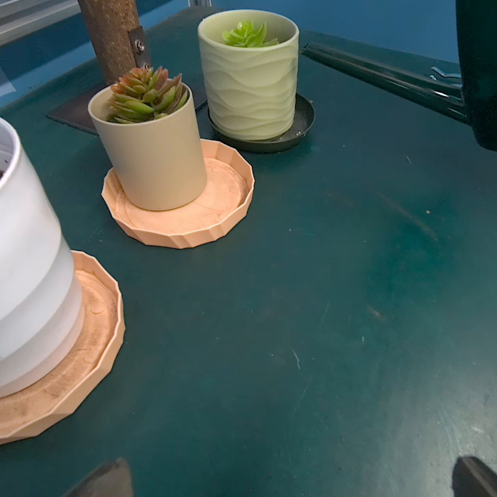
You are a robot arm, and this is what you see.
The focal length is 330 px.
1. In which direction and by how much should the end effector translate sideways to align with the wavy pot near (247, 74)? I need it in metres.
To line the gripper up with the wavy pot near (247, 74), it needs to move 0.046 m left.
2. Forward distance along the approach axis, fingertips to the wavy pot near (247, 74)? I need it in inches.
Along the tool axis, the wavy pot near (247, 74) sits beyond the tool tip by 12.4 in.
